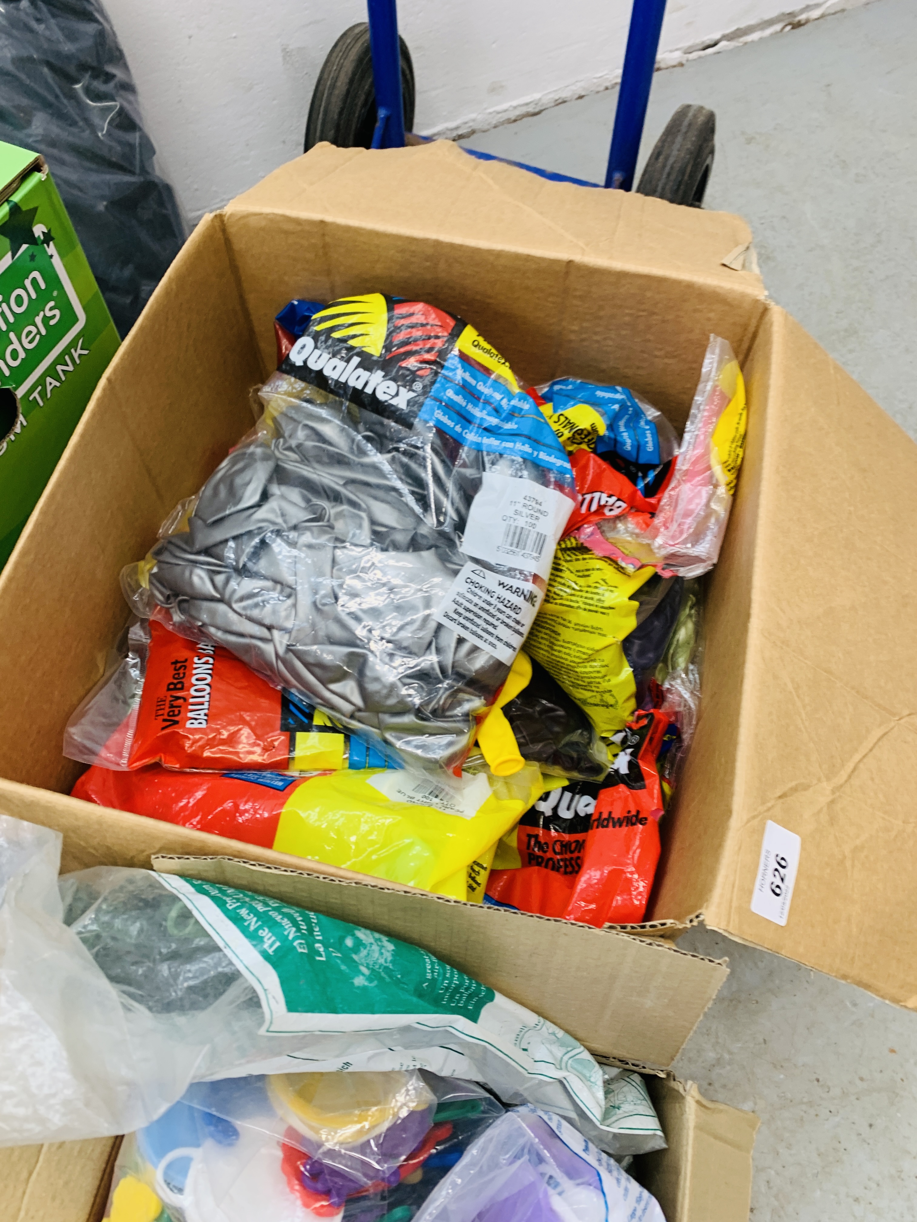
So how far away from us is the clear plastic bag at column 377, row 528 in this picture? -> about 702mm
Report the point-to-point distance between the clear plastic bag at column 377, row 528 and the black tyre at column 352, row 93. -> about 541mm
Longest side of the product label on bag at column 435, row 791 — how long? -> about 77mm
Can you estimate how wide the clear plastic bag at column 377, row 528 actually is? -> about 214mm
